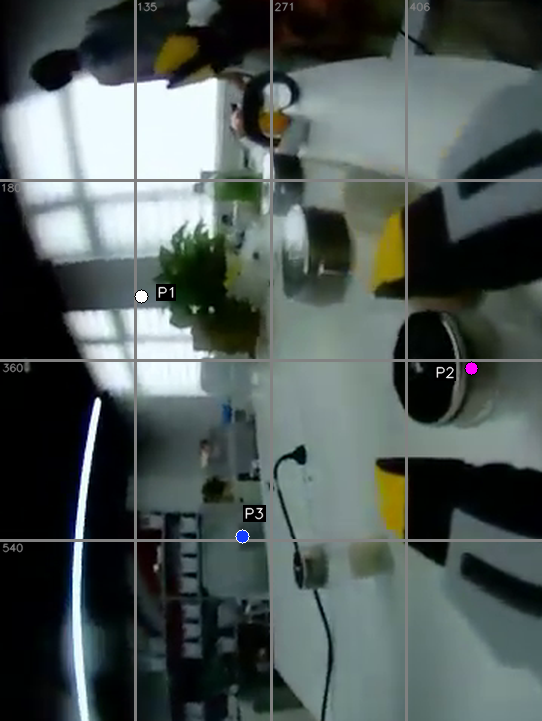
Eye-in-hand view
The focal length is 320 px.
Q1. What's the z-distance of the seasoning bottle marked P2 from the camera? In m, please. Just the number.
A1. 0.10

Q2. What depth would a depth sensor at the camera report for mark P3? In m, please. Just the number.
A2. 1.31

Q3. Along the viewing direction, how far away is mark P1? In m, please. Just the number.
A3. 2.99

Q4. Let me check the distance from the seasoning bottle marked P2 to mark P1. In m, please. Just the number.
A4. 3.28

